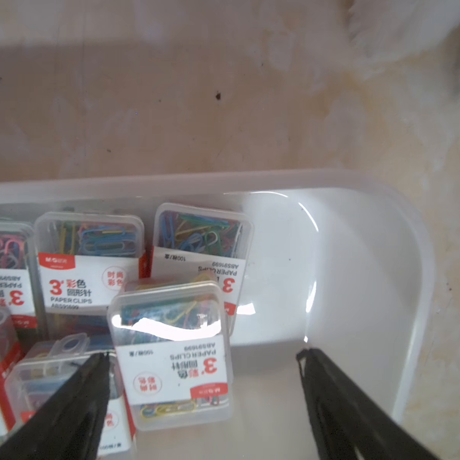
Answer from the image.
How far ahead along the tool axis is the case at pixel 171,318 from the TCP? Roughly 2.5 centimeters.
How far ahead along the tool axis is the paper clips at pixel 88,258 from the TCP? Roughly 4.6 centimeters.
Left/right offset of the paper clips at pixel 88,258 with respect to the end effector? Estimate: 5.9 centimeters left.
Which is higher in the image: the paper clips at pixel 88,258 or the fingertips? The paper clips at pixel 88,258 is higher in the image.
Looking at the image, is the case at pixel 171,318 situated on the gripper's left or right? Pretty sure it's left.
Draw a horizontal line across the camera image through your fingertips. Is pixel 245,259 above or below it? In the camera image, pixel 245,259 is above the fingertips.
